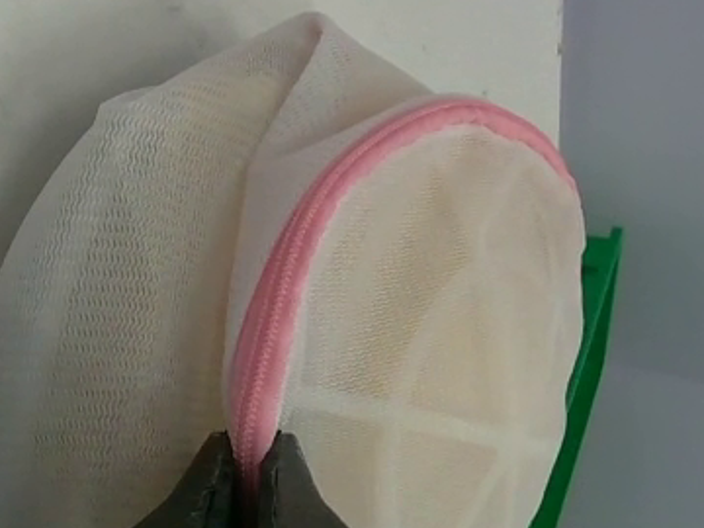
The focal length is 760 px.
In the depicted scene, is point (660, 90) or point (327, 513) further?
point (660, 90)

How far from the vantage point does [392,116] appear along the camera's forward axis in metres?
0.160

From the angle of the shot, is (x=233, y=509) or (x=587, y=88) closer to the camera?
(x=233, y=509)

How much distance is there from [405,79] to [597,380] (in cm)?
85.1

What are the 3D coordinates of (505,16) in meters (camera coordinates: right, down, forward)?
(0.089, -0.145, 0.466)

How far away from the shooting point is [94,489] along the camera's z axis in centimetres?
13.1

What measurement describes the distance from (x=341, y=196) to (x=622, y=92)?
1.967 ft

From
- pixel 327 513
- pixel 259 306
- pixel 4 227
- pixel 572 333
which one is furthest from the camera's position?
pixel 572 333

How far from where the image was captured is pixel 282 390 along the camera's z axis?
131 millimetres

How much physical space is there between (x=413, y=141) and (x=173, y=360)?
0.067m

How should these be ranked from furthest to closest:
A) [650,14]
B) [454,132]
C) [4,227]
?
[650,14] > [454,132] > [4,227]

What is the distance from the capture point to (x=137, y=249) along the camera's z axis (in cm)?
14.1

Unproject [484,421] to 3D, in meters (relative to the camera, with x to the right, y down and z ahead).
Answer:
(0.030, 0.037, 0.177)

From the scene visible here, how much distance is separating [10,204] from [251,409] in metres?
0.070

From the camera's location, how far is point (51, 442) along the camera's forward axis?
0.433 ft

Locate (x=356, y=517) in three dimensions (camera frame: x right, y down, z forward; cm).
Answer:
(0.1, 5.0, 14.9)

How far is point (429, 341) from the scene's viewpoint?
16.4 centimetres

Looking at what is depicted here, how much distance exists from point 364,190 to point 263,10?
0.101 meters

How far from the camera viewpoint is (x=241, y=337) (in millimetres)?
131

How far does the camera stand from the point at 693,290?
82.5cm

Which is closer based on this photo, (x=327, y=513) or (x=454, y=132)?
(x=327, y=513)

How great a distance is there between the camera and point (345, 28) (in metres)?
0.276

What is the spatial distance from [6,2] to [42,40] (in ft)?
0.034
